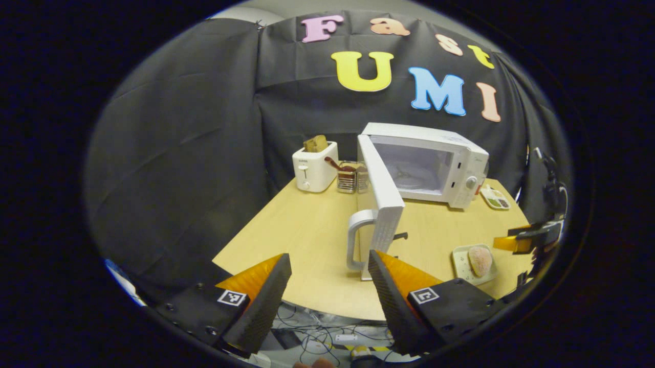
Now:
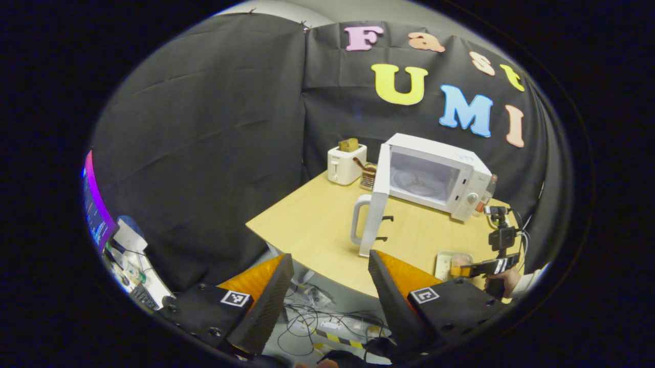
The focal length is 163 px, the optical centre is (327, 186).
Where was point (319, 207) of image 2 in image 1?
[295, 224]
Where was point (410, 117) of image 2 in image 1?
[379, 104]
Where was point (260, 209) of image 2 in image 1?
[229, 235]
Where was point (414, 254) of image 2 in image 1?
[426, 261]
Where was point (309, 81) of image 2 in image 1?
[262, 80]
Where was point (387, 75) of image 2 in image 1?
[350, 63]
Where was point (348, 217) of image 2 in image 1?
[335, 232]
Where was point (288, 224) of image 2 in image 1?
[263, 254]
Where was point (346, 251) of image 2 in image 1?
[344, 277]
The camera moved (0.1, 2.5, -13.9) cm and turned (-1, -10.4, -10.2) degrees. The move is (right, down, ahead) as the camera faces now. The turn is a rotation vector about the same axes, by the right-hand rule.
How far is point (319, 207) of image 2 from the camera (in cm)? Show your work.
Same point in image 1: (295, 224)
Lens distortion: too large to triangulate
Depth by eye ≈ 67.7 cm
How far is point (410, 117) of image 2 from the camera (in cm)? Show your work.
Same point in image 1: (379, 104)
Lens distortion: too large to triangulate
Depth by eye ≈ 86.7 cm
